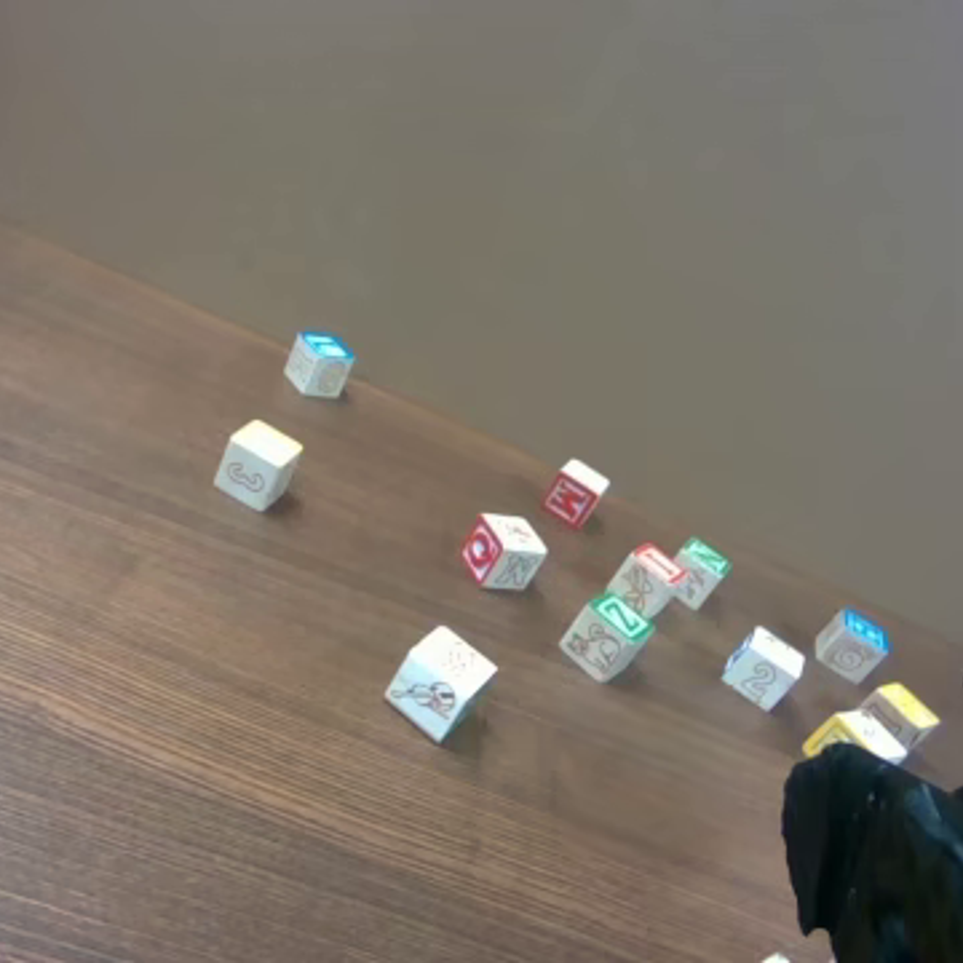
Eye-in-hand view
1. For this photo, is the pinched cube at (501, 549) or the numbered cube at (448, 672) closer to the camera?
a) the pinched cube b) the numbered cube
b) the numbered cube
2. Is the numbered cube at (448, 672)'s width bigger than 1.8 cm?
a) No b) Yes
b) Yes
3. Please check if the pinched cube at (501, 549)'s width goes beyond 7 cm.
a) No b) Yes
a) No
